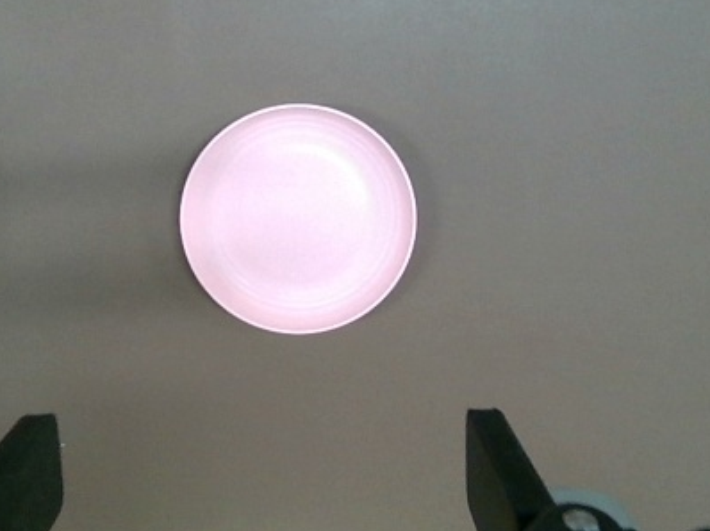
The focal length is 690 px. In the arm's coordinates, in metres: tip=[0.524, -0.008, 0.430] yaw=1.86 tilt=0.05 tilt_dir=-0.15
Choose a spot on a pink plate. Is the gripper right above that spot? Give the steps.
Pink plate: pixel (298, 202)
Spot straight below the gripper: (301, 165)
Error right in the image ≈ -0.002 m
Error up in the image ≈ -0.032 m
Image right, in the arm's axes = (cos(yaw), sin(yaw)) = (cos(1.86), sin(1.86)) = (-0.285, 0.958)
Image up, in the arm's axes = (-sin(yaw), cos(yaw)) = (-0.958, -0.285)
Move = error right · image right + error up · image up = -0.002 · (-0.285, 0.958) + (-0.032) · (-0.958, -0.285) = (0.031, 0.007) m
Target = tip + move = (0.524, -0.008) + (0.031, 0.007) = (0.555, -0.001) m
Length of the move = √(0.031² + 0.007²) = 0.032 m
Lined up (within 0.02 m)? 0.032 ≥ 0.02, so no
